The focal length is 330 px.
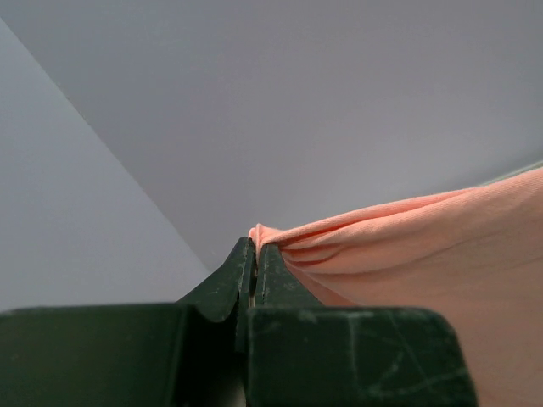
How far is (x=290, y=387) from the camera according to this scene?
0.096 feet

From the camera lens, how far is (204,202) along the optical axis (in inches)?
28.86

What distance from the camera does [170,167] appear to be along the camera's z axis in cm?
67.1

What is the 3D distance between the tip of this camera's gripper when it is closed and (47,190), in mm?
412

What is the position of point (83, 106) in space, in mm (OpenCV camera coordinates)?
(-334, -179, 577)

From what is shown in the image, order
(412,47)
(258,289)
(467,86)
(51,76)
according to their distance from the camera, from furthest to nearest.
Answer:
(467,86) → (412,47) → (51,76) → (258,289)

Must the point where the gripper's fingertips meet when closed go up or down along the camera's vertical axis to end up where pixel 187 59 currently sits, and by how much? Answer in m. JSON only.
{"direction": "up", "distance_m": 0.268}

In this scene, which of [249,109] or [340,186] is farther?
[340,186]

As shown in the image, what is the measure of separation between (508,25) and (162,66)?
629 mm

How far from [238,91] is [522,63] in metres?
0.563

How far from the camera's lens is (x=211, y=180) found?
703 millimetres

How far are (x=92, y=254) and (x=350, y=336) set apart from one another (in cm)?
52.1

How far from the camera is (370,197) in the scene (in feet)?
2.612

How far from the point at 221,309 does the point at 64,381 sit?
0.145 feet

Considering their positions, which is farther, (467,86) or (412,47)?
(467,86)

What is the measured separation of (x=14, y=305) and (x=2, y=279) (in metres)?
0.030

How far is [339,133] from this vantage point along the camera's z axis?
684 mm

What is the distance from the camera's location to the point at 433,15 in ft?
1.885

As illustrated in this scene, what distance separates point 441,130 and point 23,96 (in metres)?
0.760

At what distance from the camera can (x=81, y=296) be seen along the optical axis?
1.403 ft

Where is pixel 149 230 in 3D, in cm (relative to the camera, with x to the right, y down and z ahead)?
(-24.3, 4.3, 64.8)

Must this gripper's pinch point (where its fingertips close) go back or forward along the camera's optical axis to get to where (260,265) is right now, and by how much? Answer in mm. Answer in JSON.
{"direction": "back", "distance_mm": 41}

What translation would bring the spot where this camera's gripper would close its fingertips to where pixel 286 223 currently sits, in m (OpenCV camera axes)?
(0.036, 0.020, 0.657)

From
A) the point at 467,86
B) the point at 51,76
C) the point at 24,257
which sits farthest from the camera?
the point at 467,86

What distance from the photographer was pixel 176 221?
754 mm

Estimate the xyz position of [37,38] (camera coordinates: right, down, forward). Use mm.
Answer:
(-365, -263, 508)

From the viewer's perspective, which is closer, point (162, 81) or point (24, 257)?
point (24, 257)
